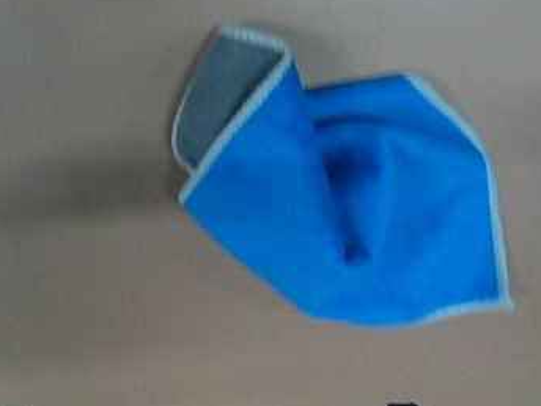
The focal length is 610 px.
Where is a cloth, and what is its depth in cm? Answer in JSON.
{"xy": [356, 206], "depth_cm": 31.9}
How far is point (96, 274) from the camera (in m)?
0.39
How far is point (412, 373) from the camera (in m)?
0.42
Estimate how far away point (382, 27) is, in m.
0.33
